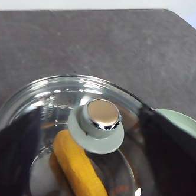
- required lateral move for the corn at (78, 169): left
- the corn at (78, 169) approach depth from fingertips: 14.5 cm
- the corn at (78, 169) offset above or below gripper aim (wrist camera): down 16.8 cm
